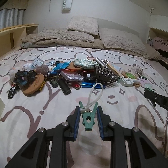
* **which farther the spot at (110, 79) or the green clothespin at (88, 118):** spot at (110, 79)
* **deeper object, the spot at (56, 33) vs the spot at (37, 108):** spot at (56, 33)
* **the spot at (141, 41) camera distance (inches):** 32
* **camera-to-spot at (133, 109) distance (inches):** 8
